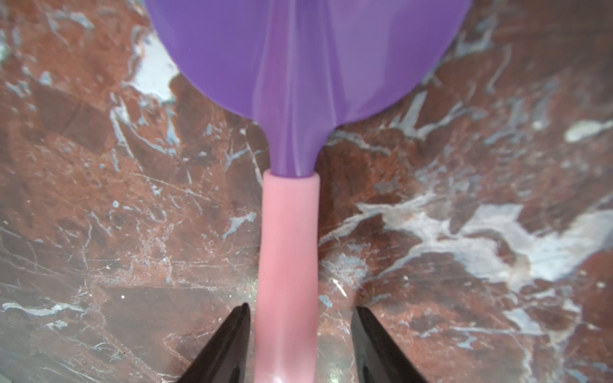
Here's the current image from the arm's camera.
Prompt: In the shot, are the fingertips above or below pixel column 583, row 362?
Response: above

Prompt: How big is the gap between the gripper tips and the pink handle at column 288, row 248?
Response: roughly 4.7 centimeters

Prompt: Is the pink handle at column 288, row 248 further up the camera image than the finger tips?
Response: yes

